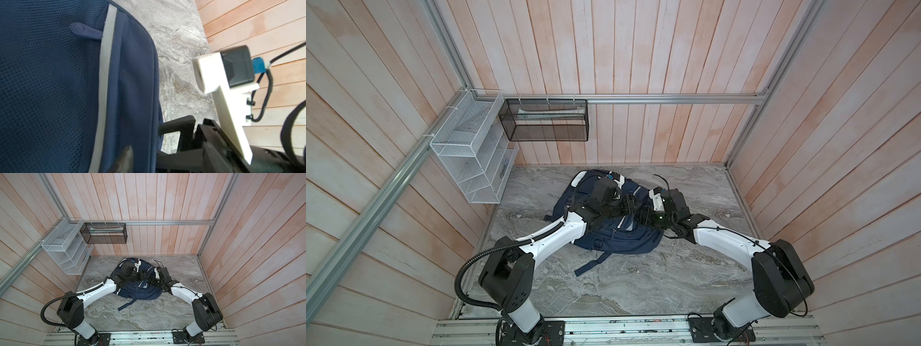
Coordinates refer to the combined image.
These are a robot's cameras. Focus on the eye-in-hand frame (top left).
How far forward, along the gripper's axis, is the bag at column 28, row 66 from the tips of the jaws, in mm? Approx. 47 mm
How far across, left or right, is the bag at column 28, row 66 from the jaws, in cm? 11.2 cm left
